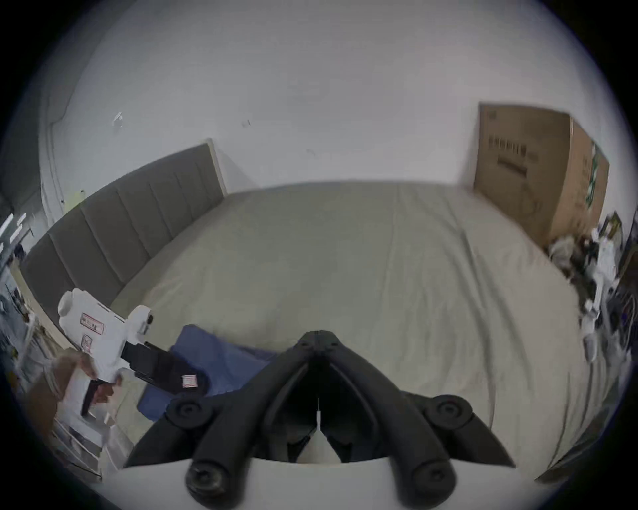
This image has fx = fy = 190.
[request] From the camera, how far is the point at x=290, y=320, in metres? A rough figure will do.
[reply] About 0.31 metres.
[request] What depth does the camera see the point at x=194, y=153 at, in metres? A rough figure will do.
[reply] 0.75 metres.
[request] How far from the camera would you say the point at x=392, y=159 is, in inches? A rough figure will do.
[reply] Roughly 32 inches.
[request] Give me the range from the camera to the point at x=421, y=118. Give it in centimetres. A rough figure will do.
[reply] Roughly 66 centimetres.
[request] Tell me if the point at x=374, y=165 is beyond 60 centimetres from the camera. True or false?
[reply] True
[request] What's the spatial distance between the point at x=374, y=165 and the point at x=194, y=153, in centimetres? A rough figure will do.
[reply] Close to 94 centimetres.
